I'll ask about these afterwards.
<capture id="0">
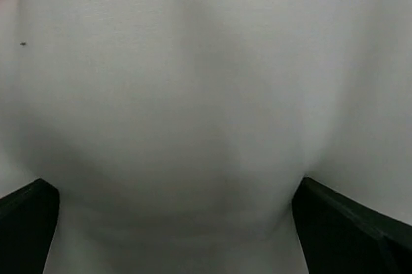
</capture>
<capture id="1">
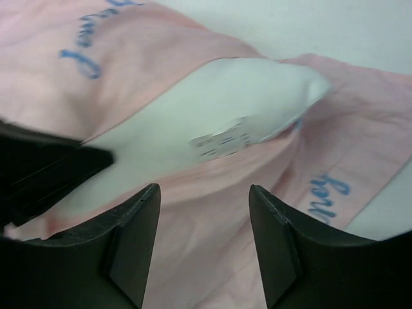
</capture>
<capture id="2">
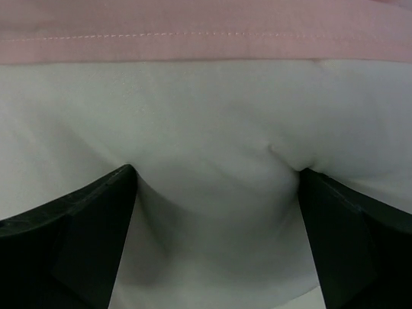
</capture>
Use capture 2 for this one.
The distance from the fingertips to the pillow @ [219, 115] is 3.8 cm.
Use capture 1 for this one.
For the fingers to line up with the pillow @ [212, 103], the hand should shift 1.0 cm right.
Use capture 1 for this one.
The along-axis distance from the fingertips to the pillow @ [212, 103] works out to 8.6 cm.
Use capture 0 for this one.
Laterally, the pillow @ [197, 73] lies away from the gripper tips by 1.0 cm right.
